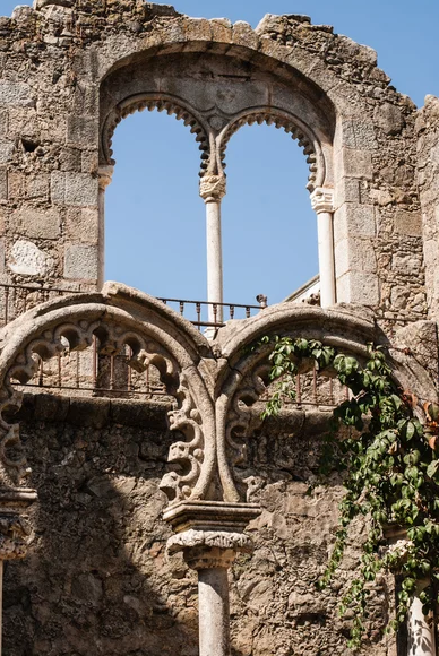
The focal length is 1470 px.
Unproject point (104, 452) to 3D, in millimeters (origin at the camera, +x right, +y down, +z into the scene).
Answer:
(-903, 983, 11554)

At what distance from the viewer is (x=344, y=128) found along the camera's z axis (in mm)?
13828

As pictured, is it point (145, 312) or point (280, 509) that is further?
point (280, 509)

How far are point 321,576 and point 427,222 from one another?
12.0 feet

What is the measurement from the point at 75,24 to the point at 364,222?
3208 millimetres

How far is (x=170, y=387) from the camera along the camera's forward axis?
1012 cm

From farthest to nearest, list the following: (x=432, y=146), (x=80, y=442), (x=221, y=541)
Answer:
(x=432, y=146) > (x=80, y=442) > (x=221, y=541)

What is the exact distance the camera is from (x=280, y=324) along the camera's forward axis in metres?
10.3

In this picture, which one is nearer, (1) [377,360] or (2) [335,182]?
(1) [377,360]

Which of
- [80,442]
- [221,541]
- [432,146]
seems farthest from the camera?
[432,146]

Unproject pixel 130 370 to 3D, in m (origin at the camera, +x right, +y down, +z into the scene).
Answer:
(-0.73, 0.35, 12.05)

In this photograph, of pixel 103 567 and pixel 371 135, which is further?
pixel 371 135

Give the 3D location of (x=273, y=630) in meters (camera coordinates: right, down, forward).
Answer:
(0.43, 2.42, 11.75)

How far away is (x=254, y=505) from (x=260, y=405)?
235 centimetres

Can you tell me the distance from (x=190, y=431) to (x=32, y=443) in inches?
74.1

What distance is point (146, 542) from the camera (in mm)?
11502

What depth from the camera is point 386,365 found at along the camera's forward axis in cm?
1023

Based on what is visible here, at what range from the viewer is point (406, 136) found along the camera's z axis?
1413cm

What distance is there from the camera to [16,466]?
9343 millimetres

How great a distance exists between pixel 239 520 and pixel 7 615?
7.20 ft

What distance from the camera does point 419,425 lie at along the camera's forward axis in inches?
395

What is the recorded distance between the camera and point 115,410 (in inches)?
453

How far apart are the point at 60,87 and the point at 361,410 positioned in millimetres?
4652
